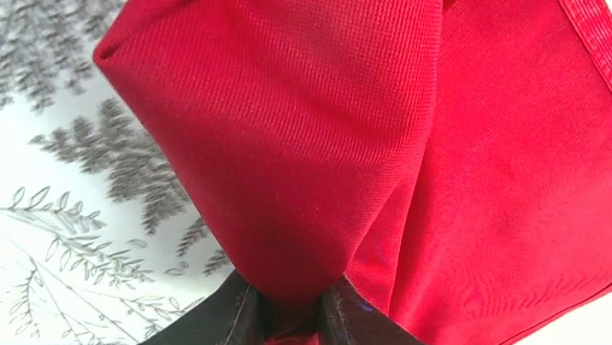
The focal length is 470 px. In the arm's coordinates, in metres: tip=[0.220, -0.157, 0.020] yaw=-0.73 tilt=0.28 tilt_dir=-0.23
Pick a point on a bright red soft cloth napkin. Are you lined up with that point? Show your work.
Bright red soft cloth napkin: at (402, 104)
Where the gripper would land: (291, 267)
Offset right in the image ≈ 0.023 m
Offset up in the image ≈ 0.061 m
Image right, in the arm's axes = (cos(yaw), sin(yaw)) = (cos(-0.73), sin(-0.73)) = (0.745, -0.667)
Image up, in the arm's axes = (-sin(yaw), cos(yaw)) = (0.667, 0.745)
Move = offset right · image right + offset up · image up = 0.023 · (0.745, -0.667) + 0.061 · (0.667, 0.745) = (0.058, 0.030) m
Target = tip + move = (0.220, -0.157) + (0.058, 0.030) = (0.278, -0.127) m
Distance to move = √(0.058² + 0.030²) = 0.065 m
Lined up (within 0.02 m)? 0.065 ≥ 0.02, so no
